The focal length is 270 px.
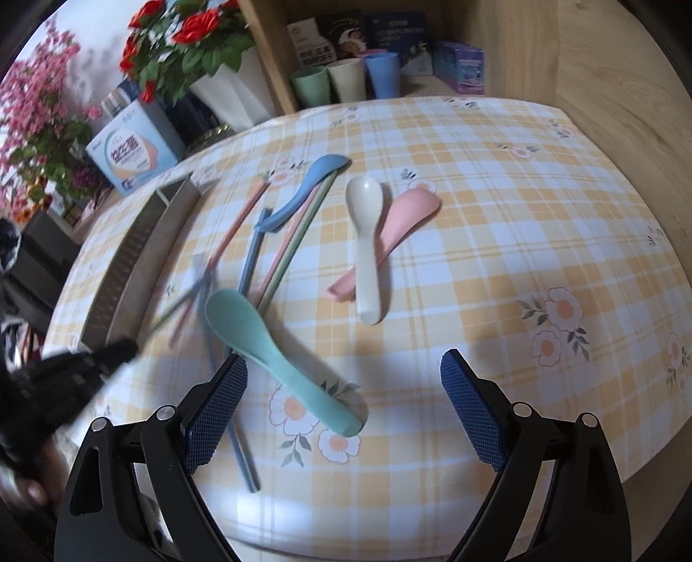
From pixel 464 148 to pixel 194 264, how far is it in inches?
13.94

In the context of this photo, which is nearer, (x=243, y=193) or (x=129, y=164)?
(x=243, y=193)

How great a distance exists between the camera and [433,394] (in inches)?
6.02

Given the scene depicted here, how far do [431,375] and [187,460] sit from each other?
0.15m

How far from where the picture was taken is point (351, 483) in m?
0.13

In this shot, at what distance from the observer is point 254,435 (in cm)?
16.2

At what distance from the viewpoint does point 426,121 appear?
33.2cm

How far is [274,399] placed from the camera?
17.4 cm

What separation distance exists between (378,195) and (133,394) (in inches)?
12.62

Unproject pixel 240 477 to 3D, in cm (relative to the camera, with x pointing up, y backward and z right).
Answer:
(-13.6, -14.6, -7.2)

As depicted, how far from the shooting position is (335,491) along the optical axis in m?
0.13

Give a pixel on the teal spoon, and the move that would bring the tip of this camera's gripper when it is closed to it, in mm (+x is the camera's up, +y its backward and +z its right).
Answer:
[277, 350], offset (-6, -43, -44)

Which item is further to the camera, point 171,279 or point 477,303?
point 171,279

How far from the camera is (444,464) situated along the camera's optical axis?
0.13 m

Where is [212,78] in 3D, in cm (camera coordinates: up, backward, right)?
(37.0, -32.3, -22.9)

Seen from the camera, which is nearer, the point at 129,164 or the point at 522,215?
the point at 522,215

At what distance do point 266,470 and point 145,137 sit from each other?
75.8 centimetres

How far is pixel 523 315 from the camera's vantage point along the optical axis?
0.533ft
